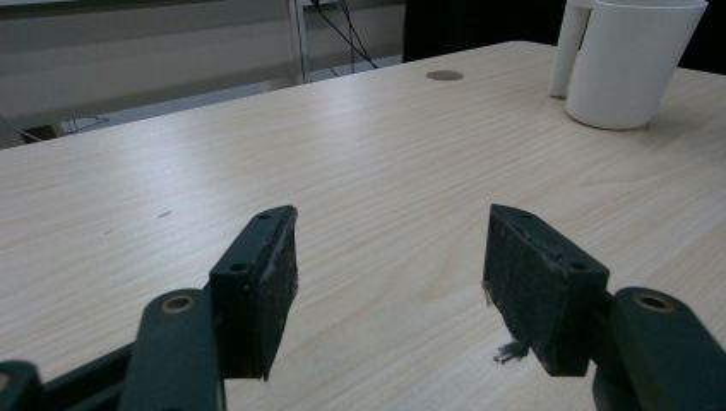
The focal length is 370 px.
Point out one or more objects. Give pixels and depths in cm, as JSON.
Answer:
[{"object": "cup", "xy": [630, 59], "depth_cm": 28.9}]

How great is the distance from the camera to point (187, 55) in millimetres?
1351

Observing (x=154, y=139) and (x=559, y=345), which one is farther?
(x=154, y=139)

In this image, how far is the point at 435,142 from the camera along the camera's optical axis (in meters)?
0.32

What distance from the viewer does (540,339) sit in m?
0.08

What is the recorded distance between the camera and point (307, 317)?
0.17m

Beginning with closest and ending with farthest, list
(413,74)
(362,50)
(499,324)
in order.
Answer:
1. (499,324)
2. (413,74)
3. (362,50)

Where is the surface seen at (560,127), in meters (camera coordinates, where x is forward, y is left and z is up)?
(0.334, -0.179, 0.071)

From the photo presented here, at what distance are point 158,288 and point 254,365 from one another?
14.3 cm

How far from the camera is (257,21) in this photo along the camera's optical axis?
1426 millimetres

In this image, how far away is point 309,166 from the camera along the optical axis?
11.29 inches

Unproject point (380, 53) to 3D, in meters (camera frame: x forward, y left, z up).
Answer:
(1.774, -0.085, 0.727)

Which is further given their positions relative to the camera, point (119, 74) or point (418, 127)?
point (119, 74)

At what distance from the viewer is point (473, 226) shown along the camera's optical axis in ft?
0.73

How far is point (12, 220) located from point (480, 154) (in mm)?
331

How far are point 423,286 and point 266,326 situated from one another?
12.2cm

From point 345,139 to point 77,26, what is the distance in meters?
1.30

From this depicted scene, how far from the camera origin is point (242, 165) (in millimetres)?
294
